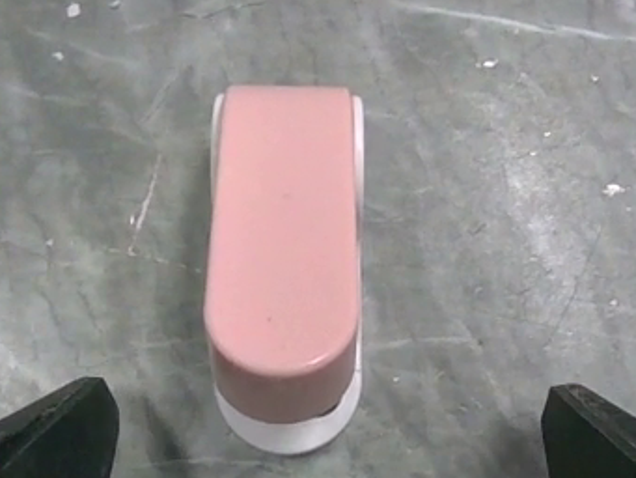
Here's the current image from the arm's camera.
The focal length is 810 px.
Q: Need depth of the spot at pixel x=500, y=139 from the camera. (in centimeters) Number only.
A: 17.2
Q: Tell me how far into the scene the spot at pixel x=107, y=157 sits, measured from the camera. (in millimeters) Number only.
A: 170
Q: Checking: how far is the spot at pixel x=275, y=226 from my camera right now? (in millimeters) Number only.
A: 121
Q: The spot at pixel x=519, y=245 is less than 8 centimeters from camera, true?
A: Nope.
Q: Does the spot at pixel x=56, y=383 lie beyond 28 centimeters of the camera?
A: Nope.
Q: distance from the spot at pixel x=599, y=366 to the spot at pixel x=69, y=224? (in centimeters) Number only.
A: 11.0
